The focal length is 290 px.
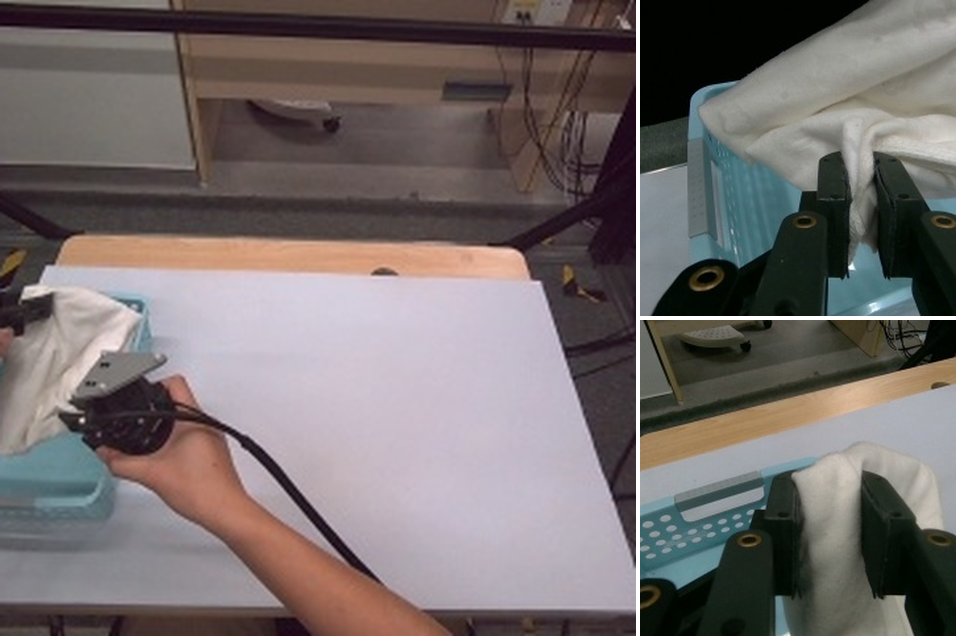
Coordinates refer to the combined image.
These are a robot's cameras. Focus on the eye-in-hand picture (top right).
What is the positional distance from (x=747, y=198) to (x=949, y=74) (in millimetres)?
208

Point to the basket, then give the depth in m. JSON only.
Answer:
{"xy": [746, 191], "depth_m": 0.277}

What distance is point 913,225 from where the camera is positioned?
0.070m

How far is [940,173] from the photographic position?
0.342 ft

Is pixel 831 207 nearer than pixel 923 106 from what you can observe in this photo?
Yes

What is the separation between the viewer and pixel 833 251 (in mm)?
77

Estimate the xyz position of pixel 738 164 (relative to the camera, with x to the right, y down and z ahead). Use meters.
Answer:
(-0.060, 0.006, 0.301)

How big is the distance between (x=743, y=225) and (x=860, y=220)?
180mm

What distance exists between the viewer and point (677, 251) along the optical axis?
0.245m

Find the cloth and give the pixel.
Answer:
(949, 99)

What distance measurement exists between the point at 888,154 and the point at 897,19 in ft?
0.176

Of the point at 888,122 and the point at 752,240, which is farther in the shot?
the point at 752,240

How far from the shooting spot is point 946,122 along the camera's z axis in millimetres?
109

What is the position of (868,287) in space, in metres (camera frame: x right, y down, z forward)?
(0.051, 0.094, 0.202)

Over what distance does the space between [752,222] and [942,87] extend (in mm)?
193

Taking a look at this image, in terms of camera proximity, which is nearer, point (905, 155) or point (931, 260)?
point (931, 260)

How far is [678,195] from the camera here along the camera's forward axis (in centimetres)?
28.4

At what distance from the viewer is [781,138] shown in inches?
4.75

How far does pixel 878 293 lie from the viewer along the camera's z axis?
0.199 metres
